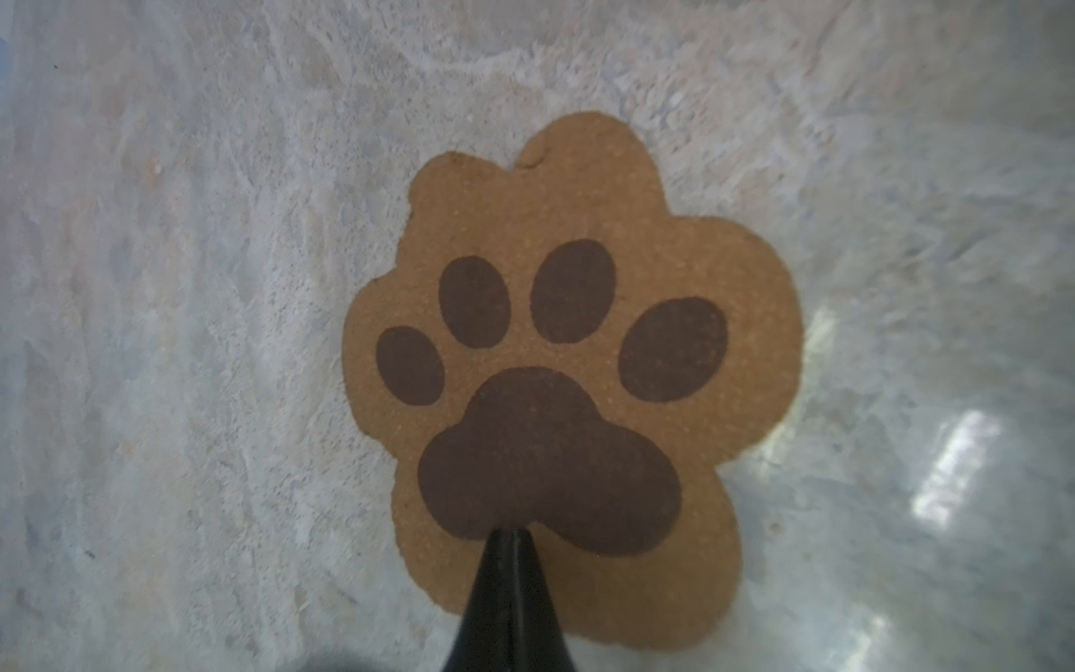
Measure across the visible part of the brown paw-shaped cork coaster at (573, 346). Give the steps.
Actual size: about 11.8 cm
Opposite edges: (349, 309), (764, 435)
Apparent size = sqrt((764 - 349)^2 + (435 - 309)^2) = 434 px
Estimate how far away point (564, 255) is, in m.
0.092
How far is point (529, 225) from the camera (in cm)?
9.6
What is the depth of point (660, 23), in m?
0.089
